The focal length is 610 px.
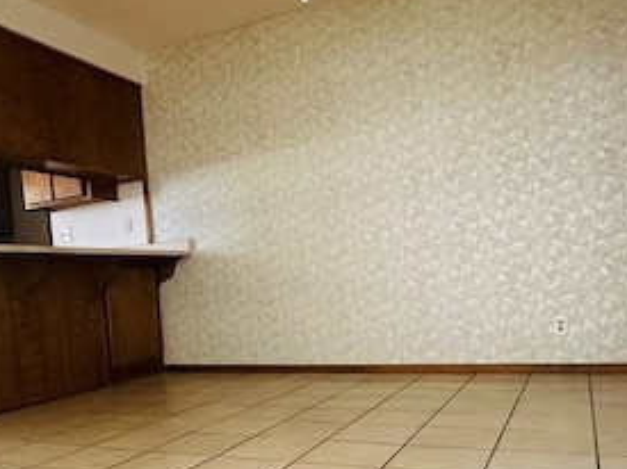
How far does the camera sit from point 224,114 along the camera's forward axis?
4.78m

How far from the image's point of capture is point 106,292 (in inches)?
166

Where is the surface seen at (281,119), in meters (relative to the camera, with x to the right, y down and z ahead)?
(-0.26, -0.78, 4.59)

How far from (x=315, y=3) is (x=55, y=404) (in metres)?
3.18

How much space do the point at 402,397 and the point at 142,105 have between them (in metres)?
3.21

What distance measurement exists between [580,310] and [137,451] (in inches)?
108

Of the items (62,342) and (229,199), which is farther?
(229,199)

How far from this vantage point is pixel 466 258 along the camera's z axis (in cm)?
403

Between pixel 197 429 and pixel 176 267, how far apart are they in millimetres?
2305

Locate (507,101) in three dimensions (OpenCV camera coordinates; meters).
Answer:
(1.13, -0.75, 4.05)

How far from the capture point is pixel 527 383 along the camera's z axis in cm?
357

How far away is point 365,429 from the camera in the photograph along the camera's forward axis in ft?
8.50

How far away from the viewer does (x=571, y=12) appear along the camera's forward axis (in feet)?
13.1

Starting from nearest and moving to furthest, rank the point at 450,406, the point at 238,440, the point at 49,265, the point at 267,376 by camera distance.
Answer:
1. the point at 238,440
2. the point at 450,406
3. the point at 49,265
4. the point at 267,376

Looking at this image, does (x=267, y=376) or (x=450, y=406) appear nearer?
(x=450, y=406)

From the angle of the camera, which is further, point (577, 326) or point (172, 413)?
point (577, 326)

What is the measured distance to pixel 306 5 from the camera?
14.9 ft

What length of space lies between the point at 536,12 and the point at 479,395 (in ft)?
7.52

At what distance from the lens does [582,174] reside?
3.87 meters

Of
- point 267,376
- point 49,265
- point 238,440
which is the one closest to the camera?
point 238,440

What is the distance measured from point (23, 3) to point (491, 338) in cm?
364

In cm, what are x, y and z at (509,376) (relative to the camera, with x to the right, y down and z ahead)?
(118, 90, 382)

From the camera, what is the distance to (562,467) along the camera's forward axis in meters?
1.95
